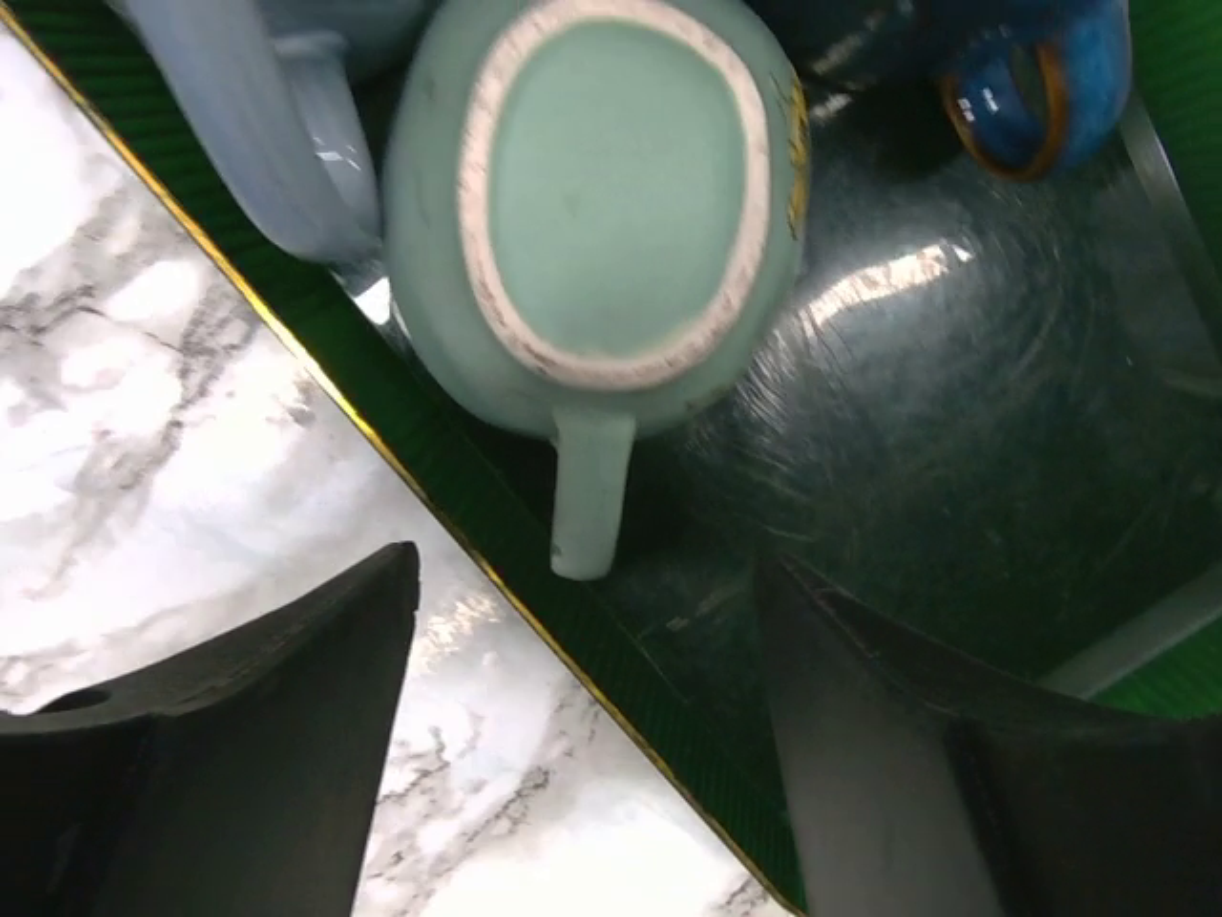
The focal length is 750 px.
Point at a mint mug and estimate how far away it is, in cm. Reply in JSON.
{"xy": [596, 180], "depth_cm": 9.7}
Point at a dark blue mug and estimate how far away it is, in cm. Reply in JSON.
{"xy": [1033, 75], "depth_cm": 11.8}
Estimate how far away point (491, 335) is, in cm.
10.3
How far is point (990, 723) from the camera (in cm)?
6.1
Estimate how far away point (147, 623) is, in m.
0.178
